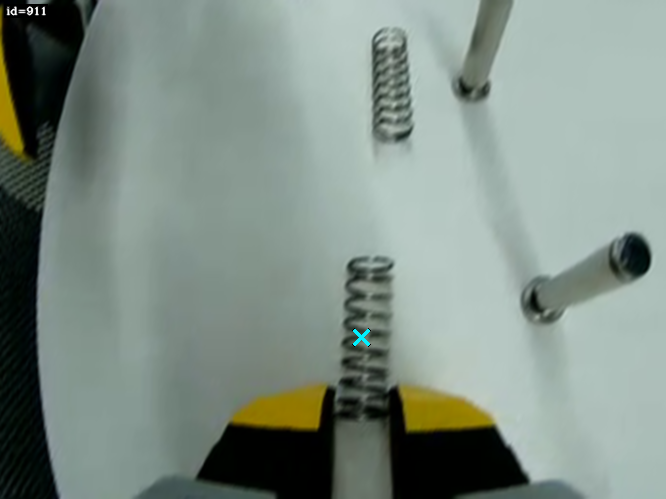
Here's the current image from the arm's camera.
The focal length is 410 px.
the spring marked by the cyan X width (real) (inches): 0.6
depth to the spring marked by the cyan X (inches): 5.0
